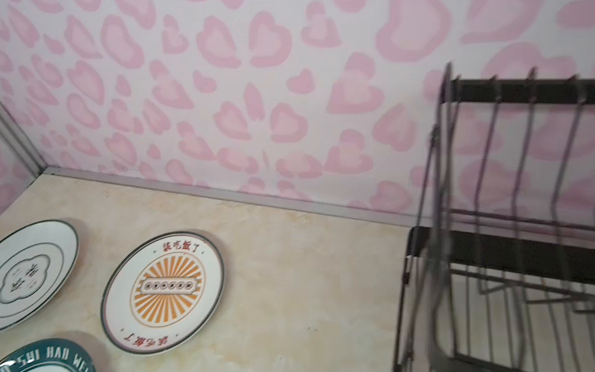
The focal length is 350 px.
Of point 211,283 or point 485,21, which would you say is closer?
point 485,21

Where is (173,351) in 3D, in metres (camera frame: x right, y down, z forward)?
(-0.157, 0.195, 0.411)

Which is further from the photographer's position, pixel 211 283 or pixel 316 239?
pixel 316 239

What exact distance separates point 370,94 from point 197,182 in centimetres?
35.5

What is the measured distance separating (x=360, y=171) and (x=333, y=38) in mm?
182

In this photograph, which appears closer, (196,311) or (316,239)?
(196,311)

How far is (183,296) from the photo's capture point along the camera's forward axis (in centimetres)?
45.8

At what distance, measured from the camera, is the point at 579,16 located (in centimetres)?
33.8

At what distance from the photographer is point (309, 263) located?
48.0cm

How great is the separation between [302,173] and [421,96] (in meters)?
0.20

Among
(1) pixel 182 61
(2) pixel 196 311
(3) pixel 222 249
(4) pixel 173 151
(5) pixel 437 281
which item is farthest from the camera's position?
(4) pixel 173 151

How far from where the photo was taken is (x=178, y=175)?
0.64 meters

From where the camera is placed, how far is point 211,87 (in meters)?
0.49

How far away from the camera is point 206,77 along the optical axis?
19.03 inches

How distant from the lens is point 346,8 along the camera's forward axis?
1.255 feet

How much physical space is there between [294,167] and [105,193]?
1.252ft

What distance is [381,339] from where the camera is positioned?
402mm

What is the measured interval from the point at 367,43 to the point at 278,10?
0.10 metres

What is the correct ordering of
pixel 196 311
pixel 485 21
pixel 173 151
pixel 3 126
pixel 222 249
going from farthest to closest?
pixel 3 126, pixel 173 151, pixel 222 249, pixel 196 311, pixel 485 21

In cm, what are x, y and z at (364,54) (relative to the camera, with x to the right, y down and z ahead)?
(7.1, -13.7, 40.7)

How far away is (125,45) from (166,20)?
8.9 centimetres

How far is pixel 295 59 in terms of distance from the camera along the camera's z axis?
1.420 feet

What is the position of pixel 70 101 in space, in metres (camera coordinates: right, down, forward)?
(-0.417, -0.145, 0.594)
